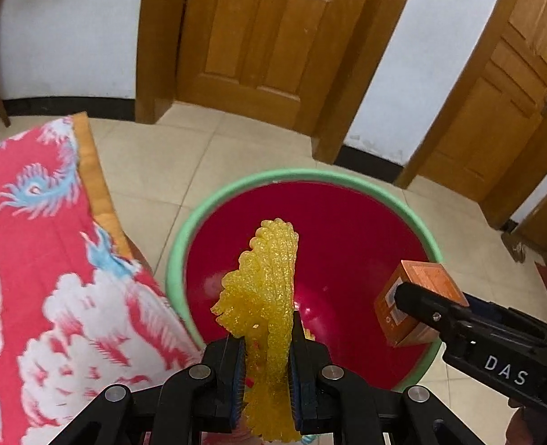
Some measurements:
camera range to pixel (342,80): 109 cm
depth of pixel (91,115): 115 cm
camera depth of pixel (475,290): 105 cm
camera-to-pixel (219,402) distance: 6 cm
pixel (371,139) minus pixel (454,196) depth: -35 cm
